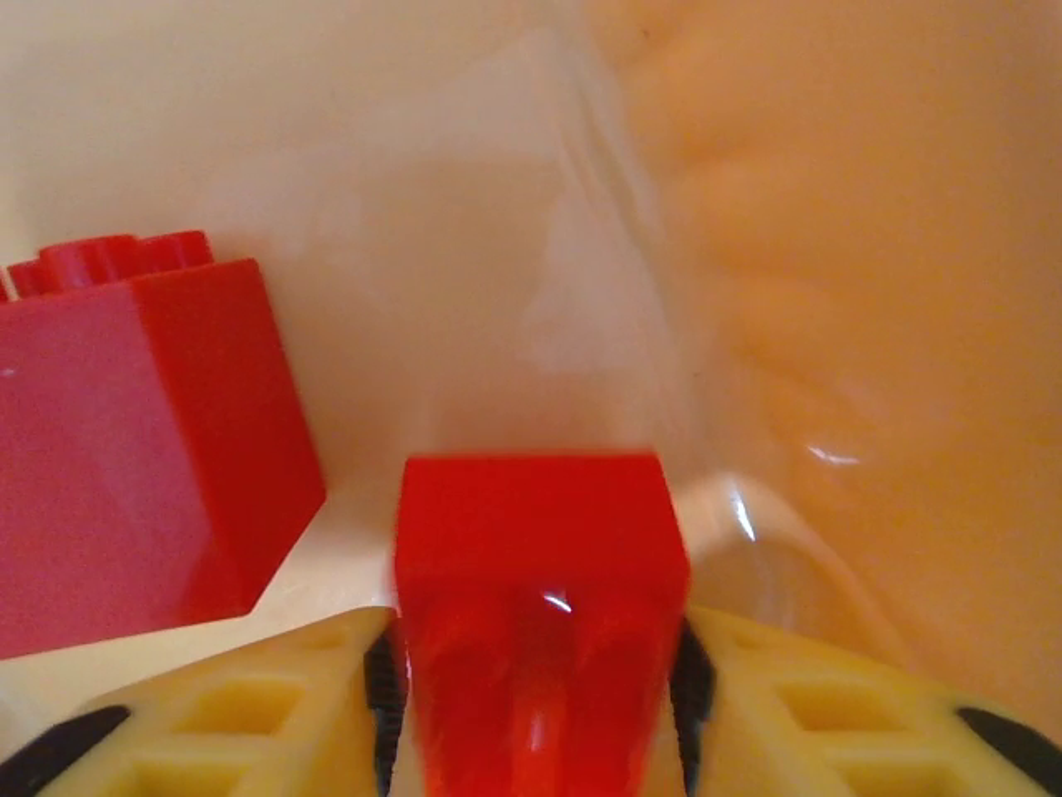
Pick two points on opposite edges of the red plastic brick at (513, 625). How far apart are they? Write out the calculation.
Real size ≈ 3.4 cm
Edges: (402, 625), (681, 625)
Size in pixels = 681 - 402 = 279 px
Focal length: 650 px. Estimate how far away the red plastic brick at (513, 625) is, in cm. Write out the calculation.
Depth = focal length × real size / size in pixels = 650 × 3.4 / 279 = 7.9 cm
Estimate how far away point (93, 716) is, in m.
0.061
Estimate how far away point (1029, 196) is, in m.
0.097
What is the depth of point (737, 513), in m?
0.110
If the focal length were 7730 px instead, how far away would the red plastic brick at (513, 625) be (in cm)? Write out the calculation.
Depth = focal length × real size / size in pixels = 7730 × 3.4 / 279 = 94.2 cm
